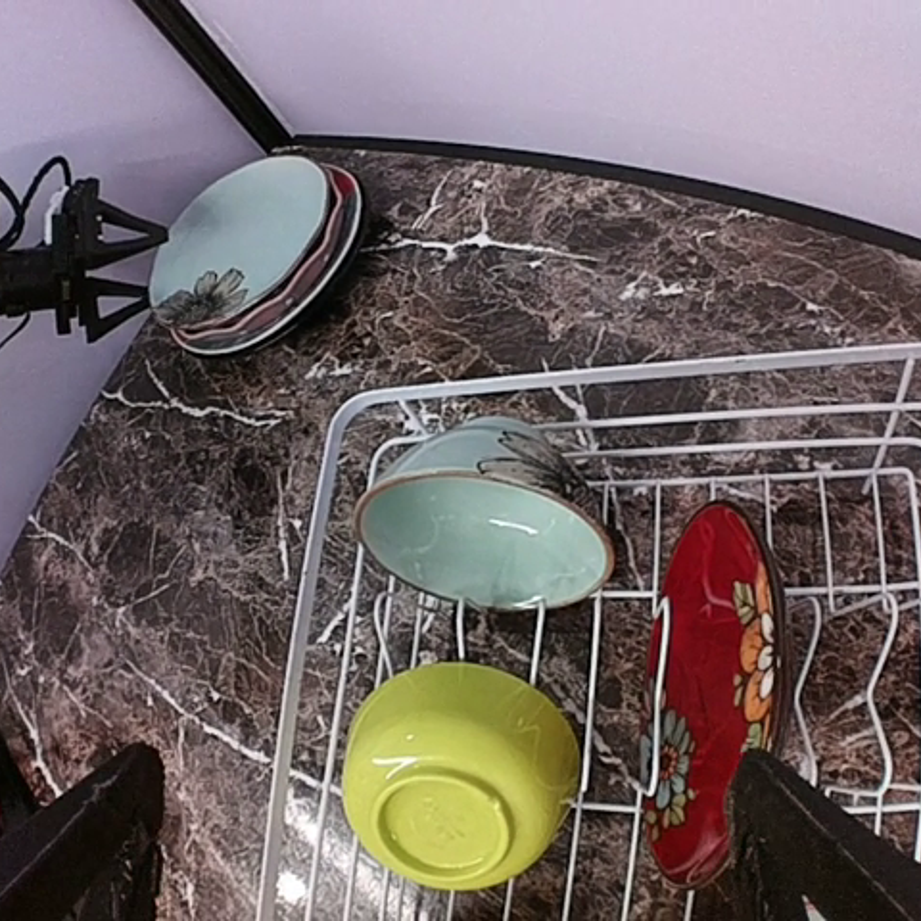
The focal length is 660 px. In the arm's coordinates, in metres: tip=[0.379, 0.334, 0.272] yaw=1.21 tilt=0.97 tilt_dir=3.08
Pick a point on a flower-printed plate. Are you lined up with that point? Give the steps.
Flower-printed plate: pixel (724, 682)
Where the gripper would land, going straight down: (640, 765)
Gap right in the picture ≈ 0.044 m
Gap up in the picture ≈ 0.031 m
Picture right, in the arm's axes = (cos(yaw), sin(yaw)) = (cos(1.21), sin(1.21)) = (0.353, 0.936)
Picture up, in the arm's axes = (-sin(yaw), cos(yaw)) = (-0.936, 0.353)
Move = gap right · picture right + gap up · picture up = 0.044 · (0.353, 0.936) + 0.031 · (-0.936, 0.353) = (-0.013, 0.052) m
Target = tip + move = (0.379, 0.334) + (-0.013, 0.052) = (0.366, 0.386) m
Length of the move = √((-0.013)² + 0.052²) = 0.054 m
Lined up (within 0.02 m)? 0.054 ≥ 0.02, so no
